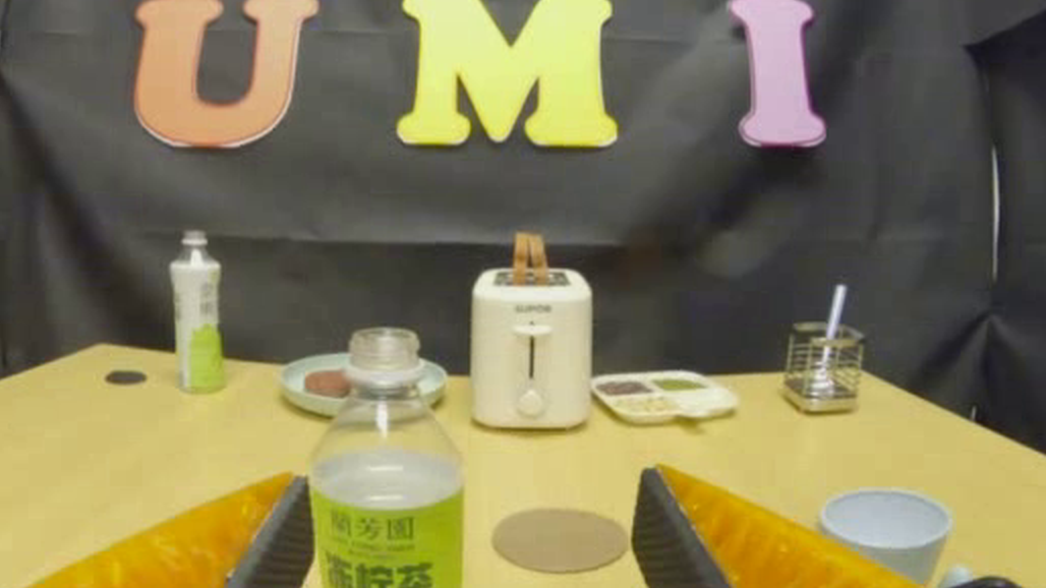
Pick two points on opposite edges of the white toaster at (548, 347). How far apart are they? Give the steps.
Actual size ≈ 12.1 cm
Edge pixels: (471, 347), (591, 347)
Apparent size = 591 − 471 = 120 px
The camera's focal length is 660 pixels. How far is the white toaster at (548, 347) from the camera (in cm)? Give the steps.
Distance from the camera = focal length × actual size / apparent size = 660 × 12.1 / 120 = 66.5 cm
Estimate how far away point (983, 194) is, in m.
0.929
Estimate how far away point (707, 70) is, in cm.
99.7
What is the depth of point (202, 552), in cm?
10.1
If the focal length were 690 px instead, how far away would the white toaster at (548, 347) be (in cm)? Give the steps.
Distance from the camera = focal length × actual size / apparent size = 690 × 12.1 / 120 = 69.6 cm
